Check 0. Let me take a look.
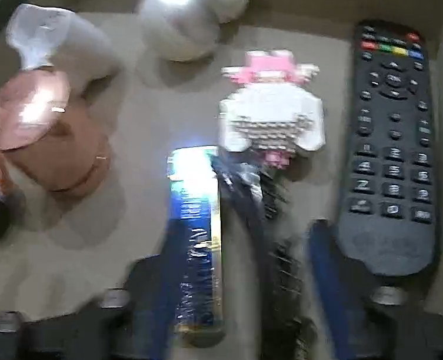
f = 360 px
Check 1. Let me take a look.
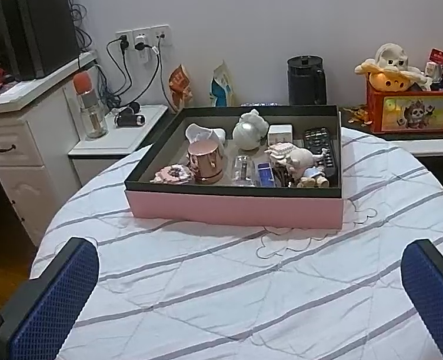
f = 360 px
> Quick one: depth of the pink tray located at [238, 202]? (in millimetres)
442
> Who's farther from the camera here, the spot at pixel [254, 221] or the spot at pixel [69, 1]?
spot at pixel [69, 1]
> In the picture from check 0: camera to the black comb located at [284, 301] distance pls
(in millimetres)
130
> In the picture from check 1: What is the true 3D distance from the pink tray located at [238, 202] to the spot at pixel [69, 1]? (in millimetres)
1418
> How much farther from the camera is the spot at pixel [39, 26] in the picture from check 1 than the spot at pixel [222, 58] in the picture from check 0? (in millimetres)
971
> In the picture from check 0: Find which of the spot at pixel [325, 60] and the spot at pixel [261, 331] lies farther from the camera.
spot at pixel [325, 60]
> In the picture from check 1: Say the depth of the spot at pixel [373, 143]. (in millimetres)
563
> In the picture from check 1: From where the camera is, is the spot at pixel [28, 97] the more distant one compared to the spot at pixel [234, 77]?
No
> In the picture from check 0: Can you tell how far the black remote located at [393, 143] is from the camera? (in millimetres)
145
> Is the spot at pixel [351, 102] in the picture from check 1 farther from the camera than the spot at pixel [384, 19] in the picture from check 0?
Yes
